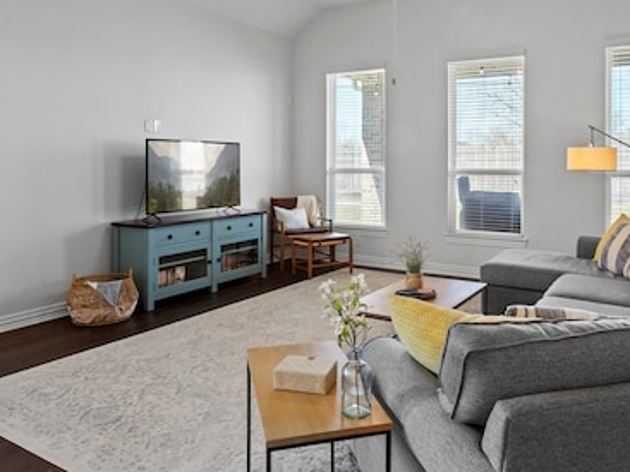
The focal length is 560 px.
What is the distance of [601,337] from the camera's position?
1391mm

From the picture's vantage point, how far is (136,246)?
4.97 metres

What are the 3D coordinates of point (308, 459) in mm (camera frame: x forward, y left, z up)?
(2452, 17, -923)

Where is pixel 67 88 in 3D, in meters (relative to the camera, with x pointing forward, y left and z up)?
(4.70, 1.99, 1.21)

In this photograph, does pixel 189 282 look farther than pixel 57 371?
Yes

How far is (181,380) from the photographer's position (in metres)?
3.36

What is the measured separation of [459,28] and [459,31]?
0.04 meters

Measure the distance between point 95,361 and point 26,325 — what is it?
46.6 inches

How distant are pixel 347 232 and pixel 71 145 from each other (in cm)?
316

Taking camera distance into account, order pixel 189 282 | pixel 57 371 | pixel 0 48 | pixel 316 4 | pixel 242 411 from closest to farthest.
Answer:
pixel 242 411, pixel 57 371, pixel 0 48, pixel 189 282, pixel 316 4

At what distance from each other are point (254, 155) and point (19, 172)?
263cm

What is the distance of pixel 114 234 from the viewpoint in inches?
203

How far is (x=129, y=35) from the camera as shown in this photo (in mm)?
5096

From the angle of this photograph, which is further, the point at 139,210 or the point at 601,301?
the point at 139,210

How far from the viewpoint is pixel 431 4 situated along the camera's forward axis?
5786 millimetres

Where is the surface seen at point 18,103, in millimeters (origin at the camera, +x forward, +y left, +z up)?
(4384, 2202, 1004)

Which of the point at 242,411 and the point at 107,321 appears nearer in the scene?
the point at 242,411

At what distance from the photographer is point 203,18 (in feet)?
18.9

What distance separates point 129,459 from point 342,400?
4.13 feet

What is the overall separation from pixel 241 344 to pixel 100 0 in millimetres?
3163

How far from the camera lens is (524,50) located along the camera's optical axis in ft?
17.3

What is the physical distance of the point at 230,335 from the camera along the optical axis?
13.7 feet

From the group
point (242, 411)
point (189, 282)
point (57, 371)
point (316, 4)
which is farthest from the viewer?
point (316, 4)
